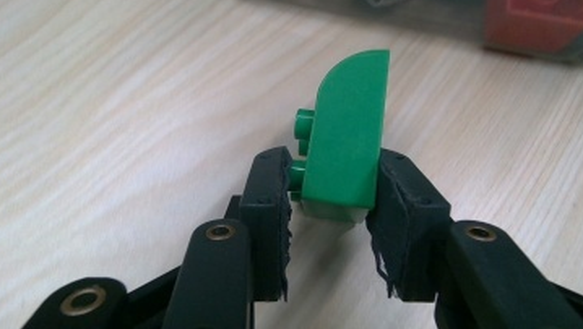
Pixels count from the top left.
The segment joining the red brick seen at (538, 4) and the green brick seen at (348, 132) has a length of 4.2 inches.
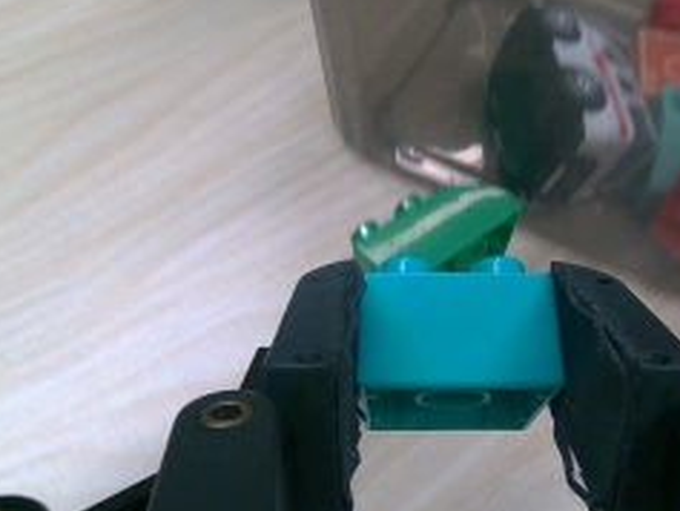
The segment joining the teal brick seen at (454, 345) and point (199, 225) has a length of 5.4 inches.
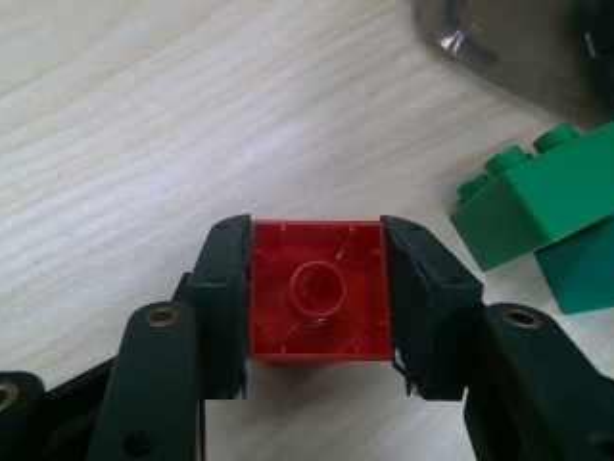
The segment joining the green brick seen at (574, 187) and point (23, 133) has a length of 6.2 inches.
